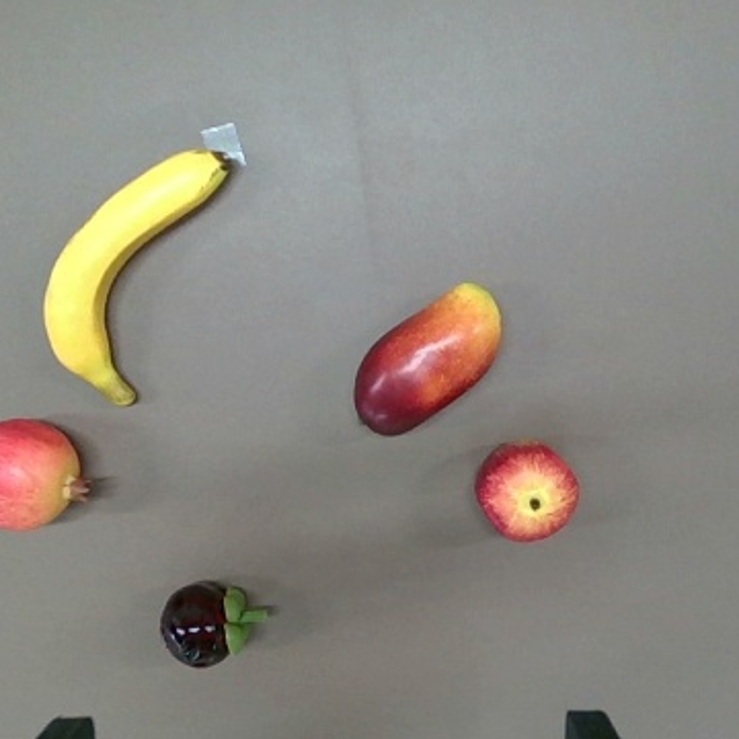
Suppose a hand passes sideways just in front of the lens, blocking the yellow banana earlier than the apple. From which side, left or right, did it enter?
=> left
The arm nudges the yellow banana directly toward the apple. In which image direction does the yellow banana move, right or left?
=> right
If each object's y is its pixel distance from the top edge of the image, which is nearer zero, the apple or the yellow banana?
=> the yellow banana
